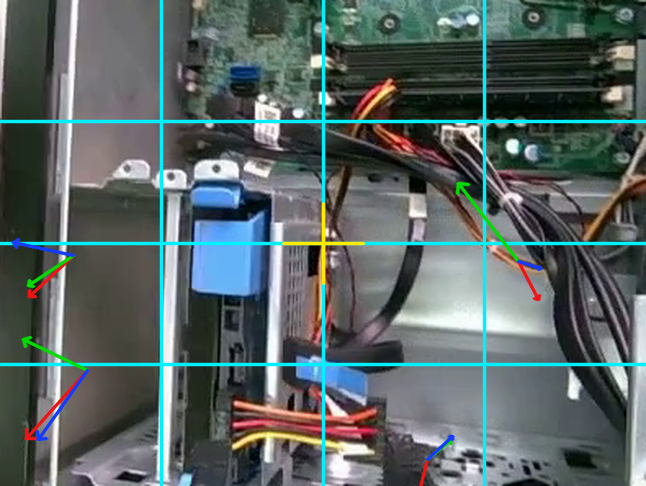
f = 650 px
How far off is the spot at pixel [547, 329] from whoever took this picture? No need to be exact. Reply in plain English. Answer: It's roughly 0.36 meters from the lens.
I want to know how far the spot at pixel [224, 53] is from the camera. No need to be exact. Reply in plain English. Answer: The camera is 0.38 meters from the spot at pixel [224, 53].
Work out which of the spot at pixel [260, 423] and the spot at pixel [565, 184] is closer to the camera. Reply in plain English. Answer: That would be the spot at pixel [260, 423].
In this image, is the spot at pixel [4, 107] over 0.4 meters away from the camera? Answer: no
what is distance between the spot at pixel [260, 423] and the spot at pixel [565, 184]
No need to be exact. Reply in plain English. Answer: Somewhere around 0.21 meters.
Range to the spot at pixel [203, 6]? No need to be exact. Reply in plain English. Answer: Maybe 0.37 meters.
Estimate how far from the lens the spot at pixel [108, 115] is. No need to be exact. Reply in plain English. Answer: Estimated at 0.30 meters.
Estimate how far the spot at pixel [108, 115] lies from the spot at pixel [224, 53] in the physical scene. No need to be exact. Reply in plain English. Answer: My estimate is 0.10 meters.
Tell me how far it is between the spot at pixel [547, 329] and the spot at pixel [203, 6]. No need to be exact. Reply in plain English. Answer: I'd say 0.27 meters.
